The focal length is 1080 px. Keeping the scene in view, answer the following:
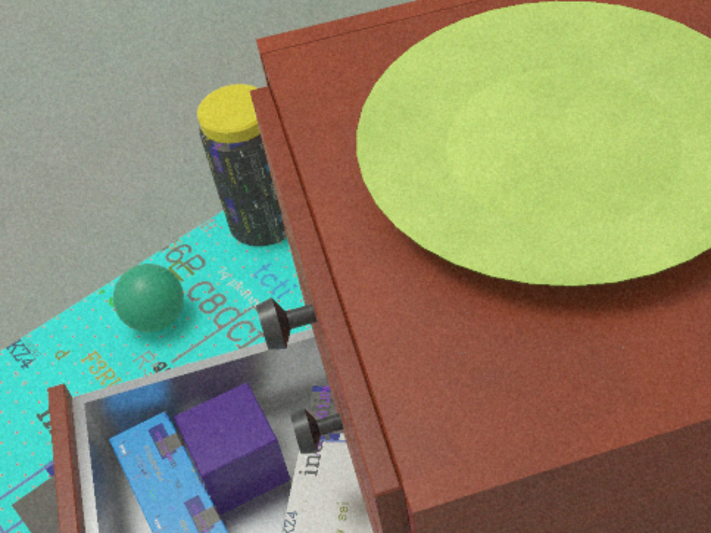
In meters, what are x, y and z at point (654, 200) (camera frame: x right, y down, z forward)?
(0.142, -0.031, 0.505)

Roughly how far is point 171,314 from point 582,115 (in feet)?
1.481

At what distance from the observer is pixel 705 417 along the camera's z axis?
1.408 feet

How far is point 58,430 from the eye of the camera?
74.4cm

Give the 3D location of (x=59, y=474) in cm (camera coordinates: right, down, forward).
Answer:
(-19.1, 13.5, 72.1)

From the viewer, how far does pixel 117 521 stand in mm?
772

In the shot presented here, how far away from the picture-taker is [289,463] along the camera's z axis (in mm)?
801

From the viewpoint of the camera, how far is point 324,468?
70.3cm

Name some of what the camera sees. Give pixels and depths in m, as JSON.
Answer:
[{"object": "jar", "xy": [240, 165], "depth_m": 0.889}, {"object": "block", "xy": [233, 448], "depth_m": 0.749}, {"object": "plate", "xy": [567, 143], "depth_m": 0.538}]

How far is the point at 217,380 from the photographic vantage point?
0.796 meters

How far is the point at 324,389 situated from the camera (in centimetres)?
74.4

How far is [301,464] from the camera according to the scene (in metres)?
0.708
